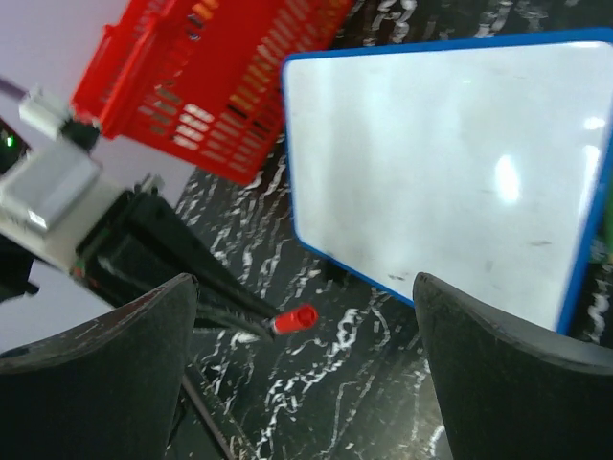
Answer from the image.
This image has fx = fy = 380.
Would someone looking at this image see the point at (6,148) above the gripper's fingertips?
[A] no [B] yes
[B]

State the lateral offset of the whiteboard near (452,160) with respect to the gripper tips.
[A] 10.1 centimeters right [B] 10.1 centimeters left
[A]

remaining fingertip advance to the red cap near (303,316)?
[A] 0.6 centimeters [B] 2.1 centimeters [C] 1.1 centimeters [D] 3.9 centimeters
[B]

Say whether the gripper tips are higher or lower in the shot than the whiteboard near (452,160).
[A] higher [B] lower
[B]

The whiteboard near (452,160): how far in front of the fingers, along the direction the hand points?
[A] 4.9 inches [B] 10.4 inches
[A]

